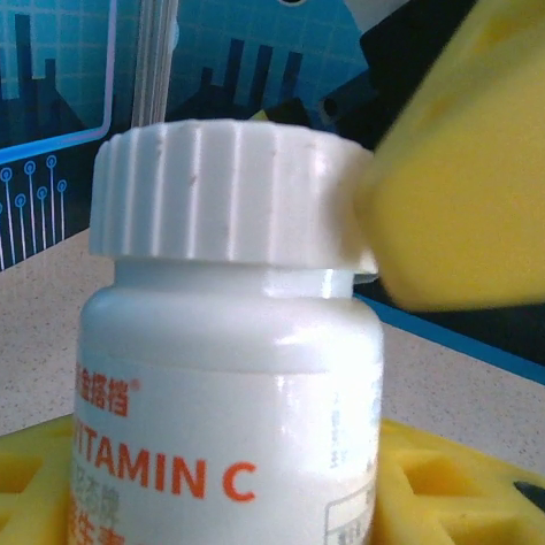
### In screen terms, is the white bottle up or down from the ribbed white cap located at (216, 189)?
down

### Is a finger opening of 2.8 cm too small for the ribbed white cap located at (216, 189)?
No

